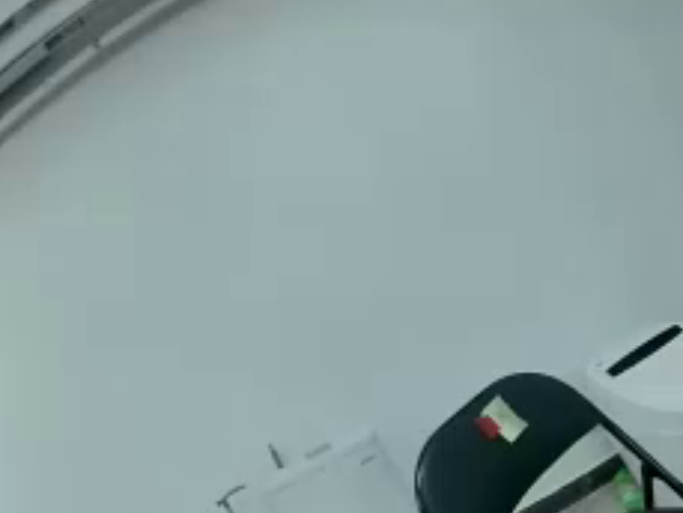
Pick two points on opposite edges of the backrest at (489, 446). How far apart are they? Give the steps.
True size ≈ 19.5 cm
Endpoints: (455, 414), (532, 485)
Size in the image = √((532 - 455)² + (485 - 414)²) = 105 px
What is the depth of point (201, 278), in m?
1.658
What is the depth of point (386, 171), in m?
1.663
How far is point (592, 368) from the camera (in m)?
1.426
